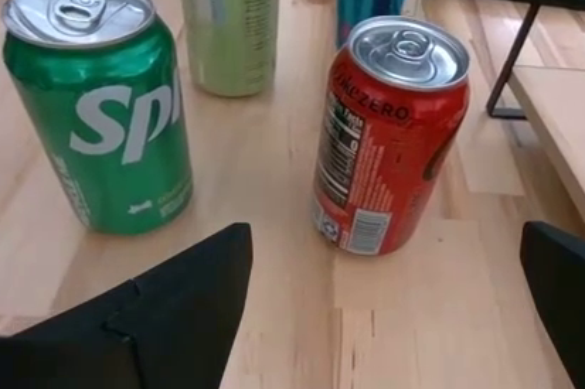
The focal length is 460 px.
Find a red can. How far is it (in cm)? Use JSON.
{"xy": [398, 86], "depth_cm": 18.3}
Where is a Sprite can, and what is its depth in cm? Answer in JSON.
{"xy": [89, 50], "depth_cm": 17.5}
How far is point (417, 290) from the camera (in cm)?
25.6
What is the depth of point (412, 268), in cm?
26.7
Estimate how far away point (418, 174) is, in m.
0.212
